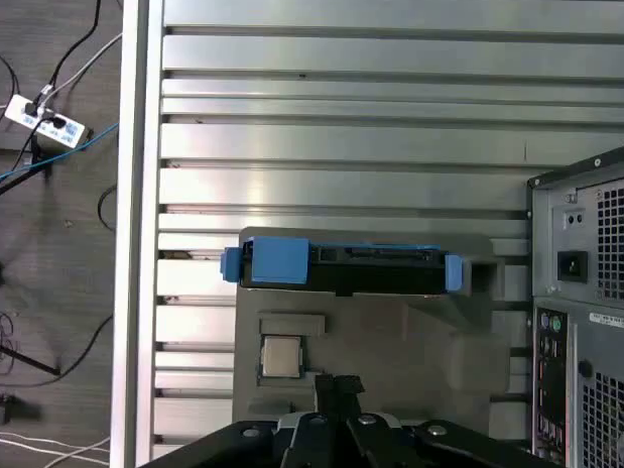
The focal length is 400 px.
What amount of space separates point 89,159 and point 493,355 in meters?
1.288

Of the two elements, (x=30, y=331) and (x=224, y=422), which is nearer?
(x=224, y=422)

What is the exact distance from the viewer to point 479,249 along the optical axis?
1.122 feet

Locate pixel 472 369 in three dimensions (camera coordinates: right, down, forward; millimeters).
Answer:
(81, 68, 200)

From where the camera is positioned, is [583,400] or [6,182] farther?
[6,182]

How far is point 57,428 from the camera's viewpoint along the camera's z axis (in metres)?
1.159

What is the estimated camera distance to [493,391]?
7.83 inches

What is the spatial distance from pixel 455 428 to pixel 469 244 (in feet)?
0.842

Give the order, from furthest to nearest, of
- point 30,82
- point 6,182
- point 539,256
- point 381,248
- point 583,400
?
point 30,82, point 6,182, point 539,256, point 583,400, point 381,248

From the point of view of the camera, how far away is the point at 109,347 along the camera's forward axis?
1172 mm

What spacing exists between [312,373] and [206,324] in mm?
101

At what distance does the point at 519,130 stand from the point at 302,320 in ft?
0.833

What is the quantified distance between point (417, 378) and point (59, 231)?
3.959 ft

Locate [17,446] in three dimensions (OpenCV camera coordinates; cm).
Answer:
(-87.1, 62.8, 115.4)

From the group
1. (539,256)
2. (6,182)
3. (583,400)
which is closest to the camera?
(583,400)

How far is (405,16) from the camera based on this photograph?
0.360 meters

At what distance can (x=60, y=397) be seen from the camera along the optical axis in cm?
116.2

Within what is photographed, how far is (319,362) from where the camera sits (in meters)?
0.333

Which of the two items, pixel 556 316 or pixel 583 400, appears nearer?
pixel 583 400

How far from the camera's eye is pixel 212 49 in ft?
1.174

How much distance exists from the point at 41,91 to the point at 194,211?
3.883 feet

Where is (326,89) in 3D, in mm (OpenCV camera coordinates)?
(12, -128, 357)

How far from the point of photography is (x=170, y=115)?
0.358 meters
